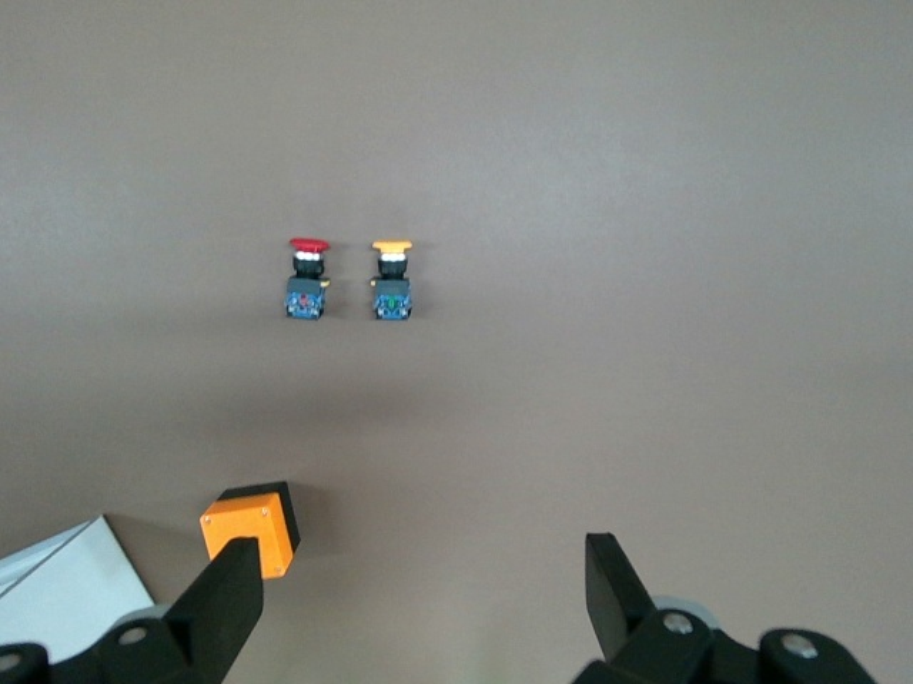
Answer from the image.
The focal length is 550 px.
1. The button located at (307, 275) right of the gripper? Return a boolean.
false
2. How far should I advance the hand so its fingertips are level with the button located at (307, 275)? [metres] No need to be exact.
Estimated 0.40 metres.
